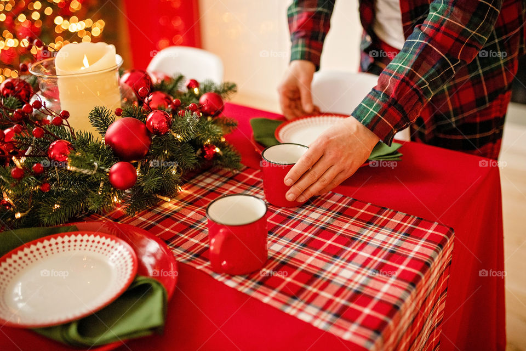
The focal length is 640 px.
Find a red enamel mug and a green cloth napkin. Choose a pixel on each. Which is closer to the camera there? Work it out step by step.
Red enamel mug: at (237, 233), depth ~ 87.2 cm
Green cloth napkin: at (269, 140), depth ~ 124.8 cm
Depths: 87.2 < 124.8
Closer: red enamel mug
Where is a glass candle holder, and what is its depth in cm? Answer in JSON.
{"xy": [77, 91], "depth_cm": 107.5}
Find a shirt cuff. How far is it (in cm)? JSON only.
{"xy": [381, 116], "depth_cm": 111.2}
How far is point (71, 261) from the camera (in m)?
0.907
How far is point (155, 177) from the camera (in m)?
1.032
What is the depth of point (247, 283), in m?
0.894
